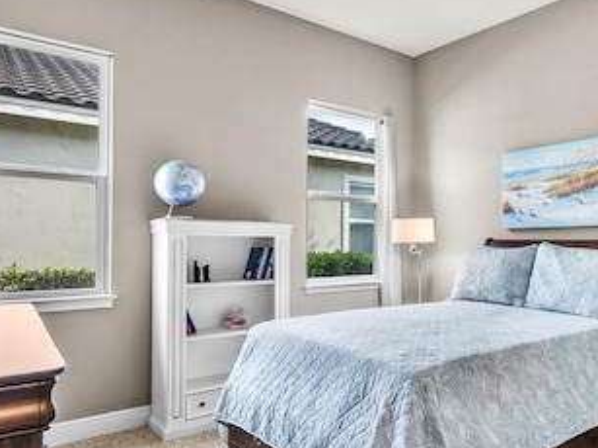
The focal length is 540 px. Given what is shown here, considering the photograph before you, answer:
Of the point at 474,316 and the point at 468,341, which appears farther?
the point at 474,316

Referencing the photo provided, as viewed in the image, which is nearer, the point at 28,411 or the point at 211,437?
the point at 28,411

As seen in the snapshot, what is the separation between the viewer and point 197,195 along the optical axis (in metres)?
3.60

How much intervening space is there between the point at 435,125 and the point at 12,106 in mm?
3043

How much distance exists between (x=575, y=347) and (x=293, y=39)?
314 centimetres

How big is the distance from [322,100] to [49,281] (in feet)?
7.56

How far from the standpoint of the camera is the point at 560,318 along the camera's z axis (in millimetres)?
2683

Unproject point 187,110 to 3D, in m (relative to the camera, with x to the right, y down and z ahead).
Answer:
(-0.69, -0.75, 3.86)

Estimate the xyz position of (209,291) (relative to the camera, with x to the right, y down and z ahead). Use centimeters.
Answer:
(-57, 47, 388)

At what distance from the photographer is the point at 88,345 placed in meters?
3.50

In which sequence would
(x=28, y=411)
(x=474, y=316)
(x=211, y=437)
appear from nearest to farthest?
1. (x=28, y=411)
2. (x=474, y=316)
3. (x=211, y=437)

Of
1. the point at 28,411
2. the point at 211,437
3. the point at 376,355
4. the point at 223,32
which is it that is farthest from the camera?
the point at 223,32

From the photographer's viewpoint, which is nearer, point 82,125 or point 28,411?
point 28,411

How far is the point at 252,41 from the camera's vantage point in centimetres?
412

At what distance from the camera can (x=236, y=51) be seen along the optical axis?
406cm

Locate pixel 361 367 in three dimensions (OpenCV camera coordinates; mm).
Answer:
(240, 533, 1960)

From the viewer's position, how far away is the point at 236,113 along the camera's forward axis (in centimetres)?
404

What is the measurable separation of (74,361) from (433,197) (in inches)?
116

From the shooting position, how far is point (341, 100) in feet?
14.9

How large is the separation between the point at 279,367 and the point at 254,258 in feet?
5.12

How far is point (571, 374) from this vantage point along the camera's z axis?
2.14m

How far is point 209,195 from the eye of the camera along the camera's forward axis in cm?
392

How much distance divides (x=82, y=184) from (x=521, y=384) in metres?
2.85
